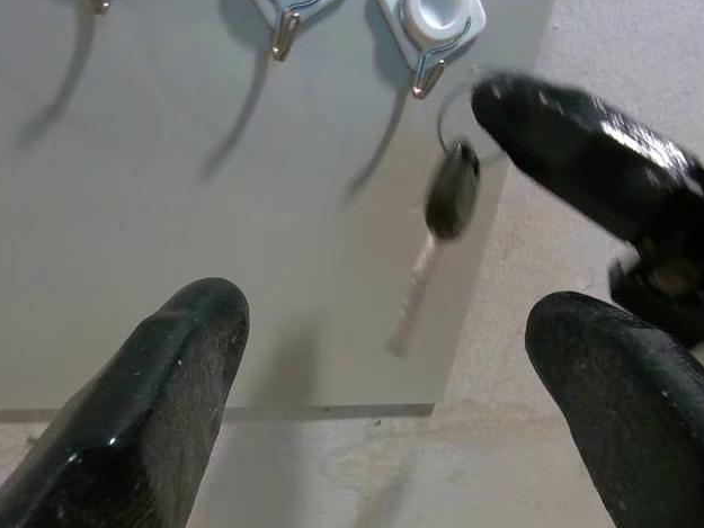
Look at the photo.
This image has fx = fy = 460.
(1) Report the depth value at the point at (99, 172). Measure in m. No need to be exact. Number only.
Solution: 0.19
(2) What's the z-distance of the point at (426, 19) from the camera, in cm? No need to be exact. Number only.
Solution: 20
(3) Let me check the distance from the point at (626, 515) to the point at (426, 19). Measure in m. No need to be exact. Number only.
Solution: 0.20
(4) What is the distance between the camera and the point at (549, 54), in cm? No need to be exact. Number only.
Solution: 23
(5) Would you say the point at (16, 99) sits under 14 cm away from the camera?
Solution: no
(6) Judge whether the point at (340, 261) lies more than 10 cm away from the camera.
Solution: yes
